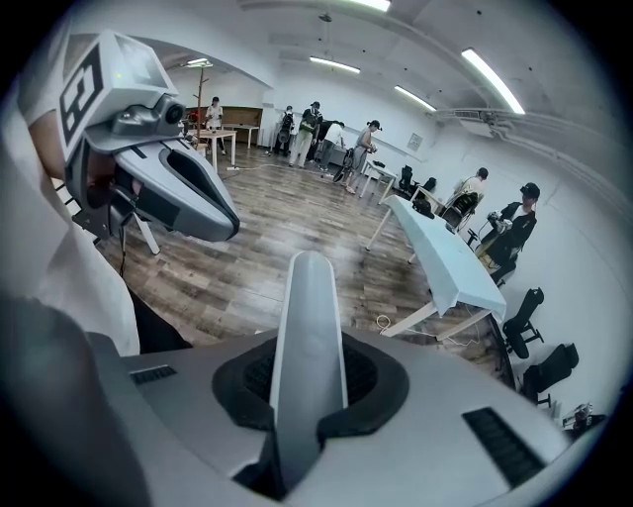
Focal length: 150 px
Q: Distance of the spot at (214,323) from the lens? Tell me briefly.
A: Estimated at 0.83 metres.
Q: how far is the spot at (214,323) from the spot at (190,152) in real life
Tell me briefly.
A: Roughly 1.08 metres.
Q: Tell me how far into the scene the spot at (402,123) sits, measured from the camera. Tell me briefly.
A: I'd say 3.49 metres.
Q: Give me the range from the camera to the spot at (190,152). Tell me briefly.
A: I'd estimate 0.10 metres.
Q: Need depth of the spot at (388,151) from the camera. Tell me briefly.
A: Roughly 4.18 metres from the viewpoint.
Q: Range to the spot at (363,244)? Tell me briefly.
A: It's about 1.93 metres away.
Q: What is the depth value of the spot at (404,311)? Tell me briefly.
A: Roughly 1.31 metres.
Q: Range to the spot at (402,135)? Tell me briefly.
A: 3.74 metres.
